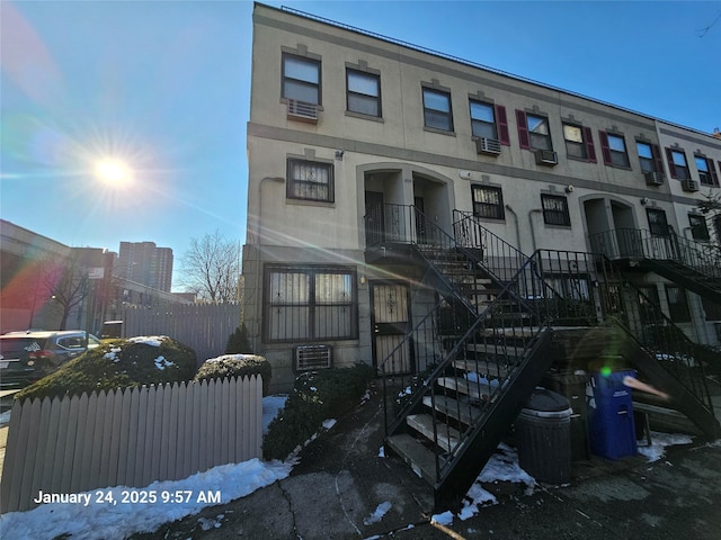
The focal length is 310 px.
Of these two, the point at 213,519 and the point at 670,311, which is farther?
the point at 670,311

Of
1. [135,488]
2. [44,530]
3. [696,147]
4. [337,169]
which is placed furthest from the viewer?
[696,147]

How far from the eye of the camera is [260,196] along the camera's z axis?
8156 millimetres

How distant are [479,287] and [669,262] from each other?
8075 mm

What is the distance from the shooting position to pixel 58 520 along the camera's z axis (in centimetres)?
311

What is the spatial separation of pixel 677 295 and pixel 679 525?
14.6 metres

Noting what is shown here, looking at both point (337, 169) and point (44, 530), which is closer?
point (44, 530)

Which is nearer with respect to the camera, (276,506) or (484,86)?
(276,506)

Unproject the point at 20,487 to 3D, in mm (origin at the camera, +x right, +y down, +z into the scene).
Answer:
(-3644, 2338, 3340)

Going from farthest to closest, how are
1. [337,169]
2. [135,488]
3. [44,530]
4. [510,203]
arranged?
[510,203] → [337,169] → [135,488] → [44,530]

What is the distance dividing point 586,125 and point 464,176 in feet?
23.6

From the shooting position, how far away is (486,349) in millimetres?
4457

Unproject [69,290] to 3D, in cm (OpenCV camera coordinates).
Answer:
(-2102, 150, 2247)

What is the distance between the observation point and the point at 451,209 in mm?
10117

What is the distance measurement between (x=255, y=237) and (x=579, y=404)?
726 cm

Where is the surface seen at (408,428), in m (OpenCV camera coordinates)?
(0.68, 2.23, 4.39)

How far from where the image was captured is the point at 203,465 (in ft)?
12.8

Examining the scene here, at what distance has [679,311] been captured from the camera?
12836 millimetres

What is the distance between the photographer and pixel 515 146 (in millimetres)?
11672

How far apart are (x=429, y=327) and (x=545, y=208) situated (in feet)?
22.1

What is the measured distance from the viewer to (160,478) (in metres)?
3.75

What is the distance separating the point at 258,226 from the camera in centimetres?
802

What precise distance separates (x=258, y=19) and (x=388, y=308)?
30.2 ft
